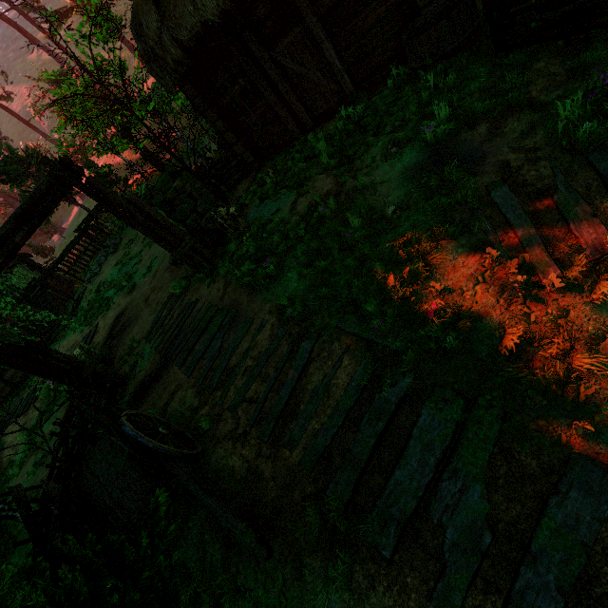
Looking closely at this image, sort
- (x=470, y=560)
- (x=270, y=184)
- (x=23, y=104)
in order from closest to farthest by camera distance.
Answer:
(x=470, y=560) < (x=270, y=184) < (x=23, y=104)

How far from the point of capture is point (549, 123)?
3301 millimetres

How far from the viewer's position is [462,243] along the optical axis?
3.42 m

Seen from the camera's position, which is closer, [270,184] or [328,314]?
[328,314]

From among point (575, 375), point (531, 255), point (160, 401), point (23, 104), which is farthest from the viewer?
point (23, 104)

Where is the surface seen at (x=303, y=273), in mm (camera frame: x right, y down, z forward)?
(-8, -502, 4941)

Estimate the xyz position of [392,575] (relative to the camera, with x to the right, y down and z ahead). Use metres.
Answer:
(0.68, 2.08, 2.33)

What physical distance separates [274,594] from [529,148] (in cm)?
530

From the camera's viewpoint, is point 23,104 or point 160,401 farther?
point 23,104

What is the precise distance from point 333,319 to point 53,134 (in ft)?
250

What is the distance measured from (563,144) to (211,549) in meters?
5.66

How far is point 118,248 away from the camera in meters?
16.8

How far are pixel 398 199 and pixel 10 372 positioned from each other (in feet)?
66.8

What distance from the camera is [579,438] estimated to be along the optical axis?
2.10m

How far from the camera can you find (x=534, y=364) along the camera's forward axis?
8.10ft

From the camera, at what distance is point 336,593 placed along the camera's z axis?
245 cm

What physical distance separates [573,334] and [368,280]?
2.15 metres

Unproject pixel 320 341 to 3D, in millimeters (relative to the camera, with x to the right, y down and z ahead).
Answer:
(225, 507, 4105)

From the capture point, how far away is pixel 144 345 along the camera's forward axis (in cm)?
798

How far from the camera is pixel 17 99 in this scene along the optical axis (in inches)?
2491

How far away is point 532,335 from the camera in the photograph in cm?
252

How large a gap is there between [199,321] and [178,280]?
3.02 m

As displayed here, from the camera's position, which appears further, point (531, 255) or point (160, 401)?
point (160, 401)
